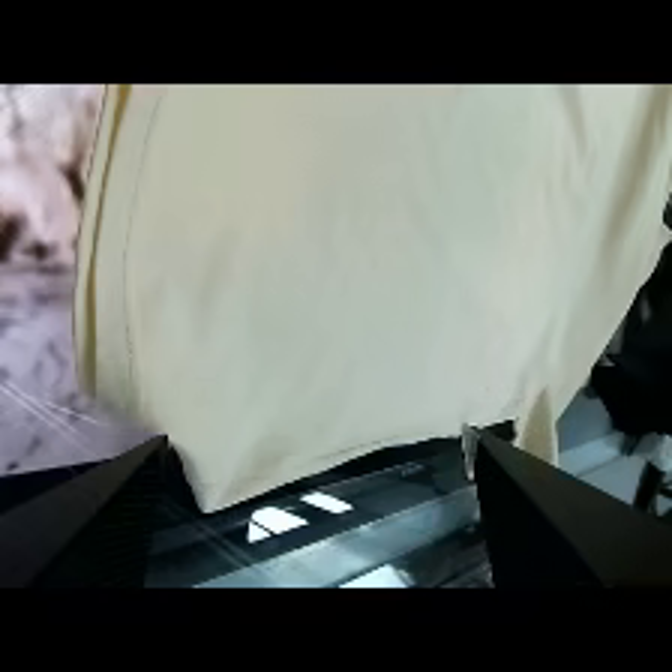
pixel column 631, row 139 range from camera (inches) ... 22.5
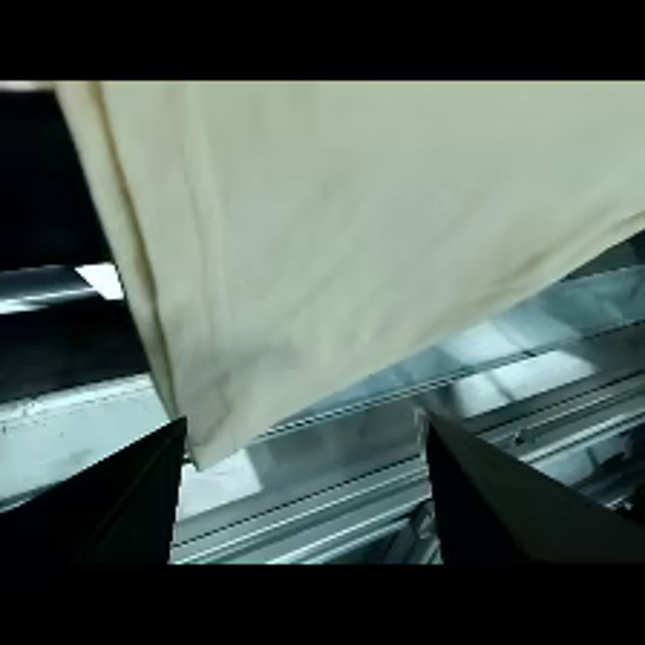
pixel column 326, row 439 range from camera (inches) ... 10.3
